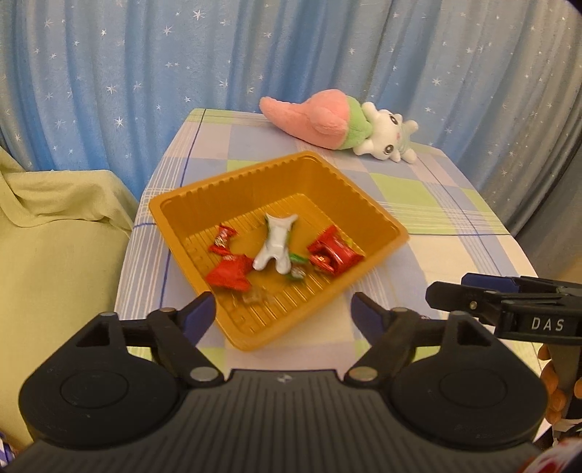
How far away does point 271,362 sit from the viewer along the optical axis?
26.0cm

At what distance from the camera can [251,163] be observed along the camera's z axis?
0.50m

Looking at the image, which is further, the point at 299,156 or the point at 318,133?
the point at 318,133

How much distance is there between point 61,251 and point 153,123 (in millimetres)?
505

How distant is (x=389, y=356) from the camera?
6.7cm

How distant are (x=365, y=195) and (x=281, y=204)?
0.13m

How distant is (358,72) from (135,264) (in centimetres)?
69.3

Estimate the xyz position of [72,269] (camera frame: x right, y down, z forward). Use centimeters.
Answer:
(-62.7, 11.4, 61.5)

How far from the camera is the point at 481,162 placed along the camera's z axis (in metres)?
0.88

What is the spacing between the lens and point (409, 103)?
0.75m

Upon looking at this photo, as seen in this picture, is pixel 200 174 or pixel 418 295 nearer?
pixel 418 295

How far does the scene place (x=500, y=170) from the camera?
1.05 m

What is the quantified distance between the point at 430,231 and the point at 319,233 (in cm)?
23.3

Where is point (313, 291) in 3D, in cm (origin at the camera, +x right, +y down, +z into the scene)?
(3.5, 7.5, 32.8)

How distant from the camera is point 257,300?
0.30m

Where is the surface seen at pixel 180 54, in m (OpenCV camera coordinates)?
(-0.279, -0.477, 0.581)

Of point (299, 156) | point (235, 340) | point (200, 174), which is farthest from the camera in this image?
point (200, 174)

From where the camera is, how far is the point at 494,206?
115.9 cm

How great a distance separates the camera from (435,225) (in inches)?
18.76

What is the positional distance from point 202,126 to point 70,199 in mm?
522

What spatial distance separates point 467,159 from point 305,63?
0.78m

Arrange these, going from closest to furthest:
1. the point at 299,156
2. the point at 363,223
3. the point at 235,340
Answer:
the point at 235,340 → the point at 363,223 → the point at 299,156
